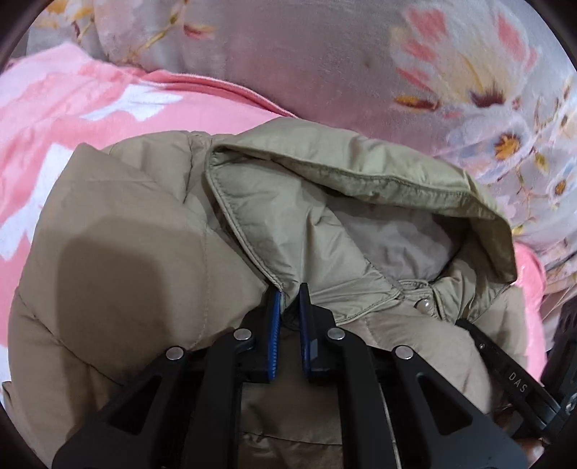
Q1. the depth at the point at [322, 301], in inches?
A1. About 4.7in

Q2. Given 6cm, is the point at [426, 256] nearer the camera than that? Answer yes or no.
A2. No

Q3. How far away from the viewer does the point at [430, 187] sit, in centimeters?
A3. About 10.1cm

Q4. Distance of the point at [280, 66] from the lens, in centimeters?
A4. About 19.4cm

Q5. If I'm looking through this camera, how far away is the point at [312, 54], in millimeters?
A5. About 171mm

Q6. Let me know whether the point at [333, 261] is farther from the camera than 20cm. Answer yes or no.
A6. No

